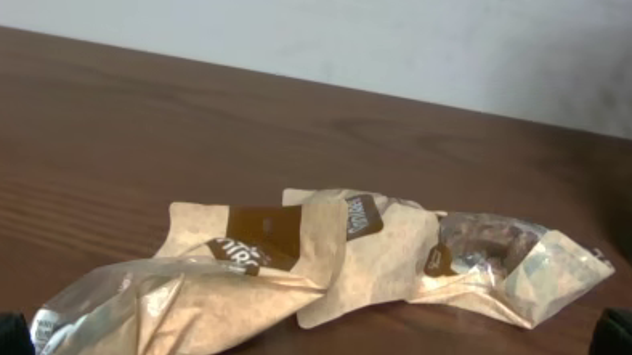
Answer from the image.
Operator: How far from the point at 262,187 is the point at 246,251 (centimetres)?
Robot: 13.6 centimetres
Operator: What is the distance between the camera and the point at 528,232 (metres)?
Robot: 0.339 metres
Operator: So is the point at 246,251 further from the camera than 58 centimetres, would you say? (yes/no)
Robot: No
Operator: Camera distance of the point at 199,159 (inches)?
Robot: 17.5 inches
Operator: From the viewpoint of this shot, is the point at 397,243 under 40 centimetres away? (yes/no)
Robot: Yes
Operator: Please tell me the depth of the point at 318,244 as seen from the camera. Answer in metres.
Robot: 0.286 metres
